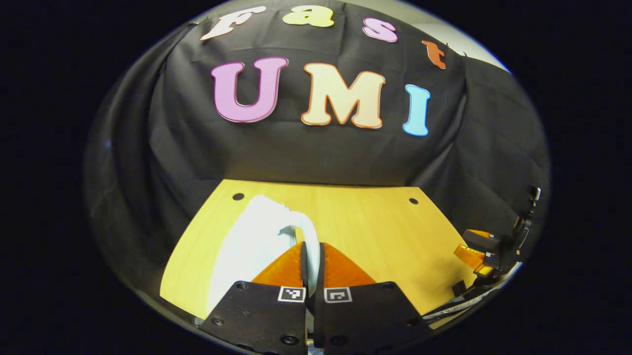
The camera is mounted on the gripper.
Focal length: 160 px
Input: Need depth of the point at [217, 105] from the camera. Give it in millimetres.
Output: about 484 millimetres
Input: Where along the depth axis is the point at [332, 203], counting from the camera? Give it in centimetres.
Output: about 64.4 centimetres
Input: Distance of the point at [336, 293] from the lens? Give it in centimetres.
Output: about 5.9 centimetres
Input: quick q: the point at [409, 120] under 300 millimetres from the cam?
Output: no
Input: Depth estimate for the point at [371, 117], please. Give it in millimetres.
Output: about 572 millimetres
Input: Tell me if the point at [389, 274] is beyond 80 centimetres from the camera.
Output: no
